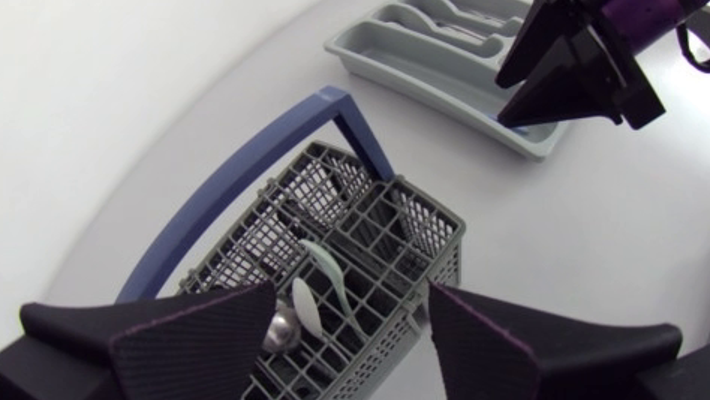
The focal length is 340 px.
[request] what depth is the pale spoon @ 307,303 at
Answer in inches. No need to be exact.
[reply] 7 inches
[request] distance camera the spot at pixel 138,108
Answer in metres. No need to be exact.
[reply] 0.55 metres
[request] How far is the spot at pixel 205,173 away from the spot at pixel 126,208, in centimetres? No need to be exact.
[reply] 20 centimetres
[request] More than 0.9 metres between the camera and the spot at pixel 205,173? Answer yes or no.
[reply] no
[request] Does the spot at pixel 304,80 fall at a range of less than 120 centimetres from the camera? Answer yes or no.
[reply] yes
